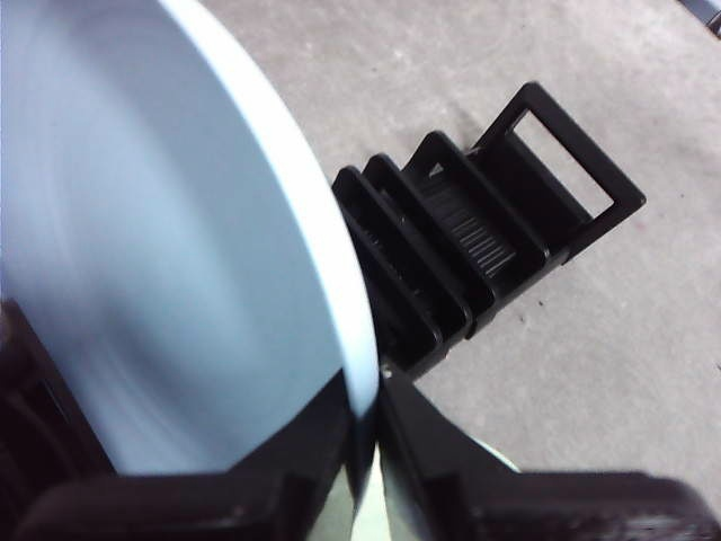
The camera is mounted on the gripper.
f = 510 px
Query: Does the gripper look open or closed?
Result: Closed on a dish
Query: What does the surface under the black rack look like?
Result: It is grey and mottled, with small dark specks, much like concrete.
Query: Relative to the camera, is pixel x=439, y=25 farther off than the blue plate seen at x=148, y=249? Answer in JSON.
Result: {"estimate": true}
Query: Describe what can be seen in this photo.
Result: A pale blue plate-like dish fills much of the left side, close to the camera and between the dark gripper fingers at the bottom. Behind it, a black slotted rack with a handle-like end sits on a mottled grey surface. Part of another pale, slightly greenish dish shows at the bottom behind the gripper.
